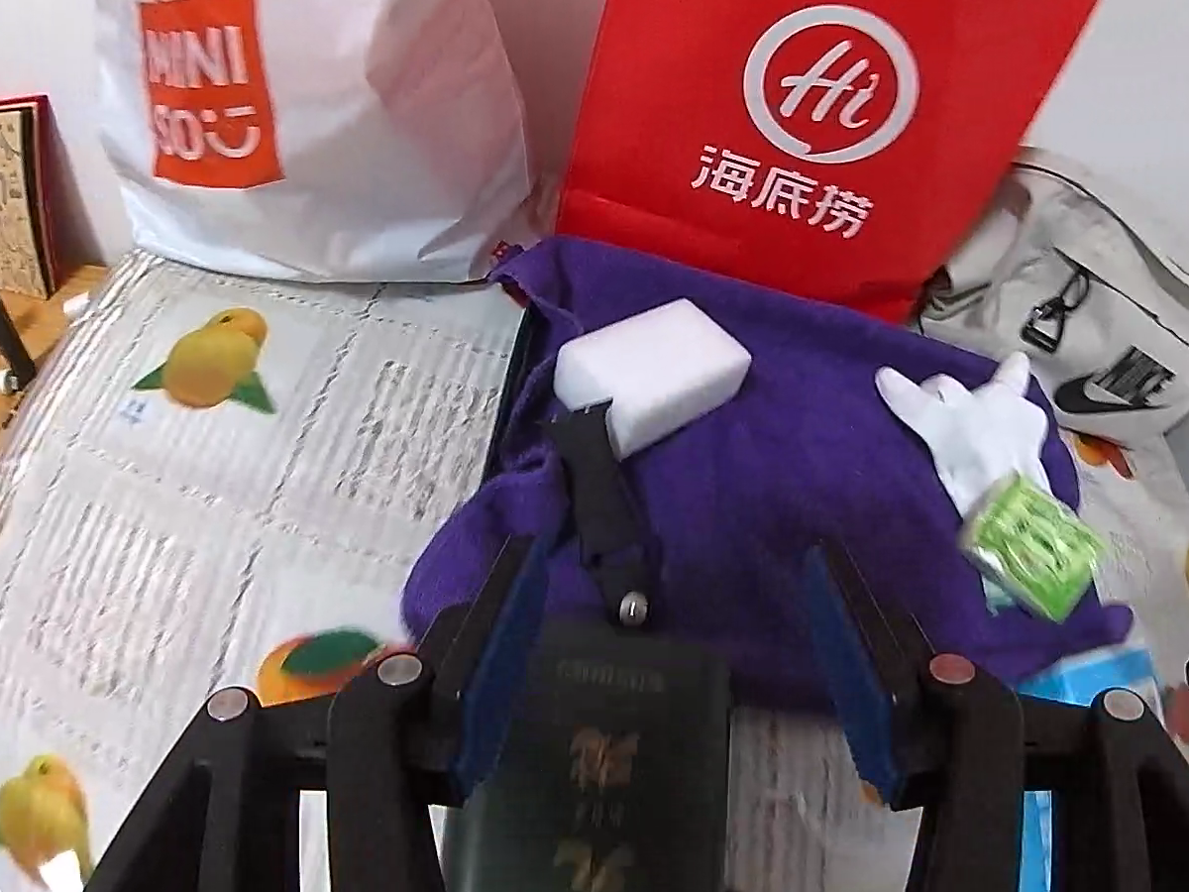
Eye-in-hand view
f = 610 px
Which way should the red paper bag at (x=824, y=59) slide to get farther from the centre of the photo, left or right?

Right.

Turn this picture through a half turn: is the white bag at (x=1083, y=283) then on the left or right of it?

Left.

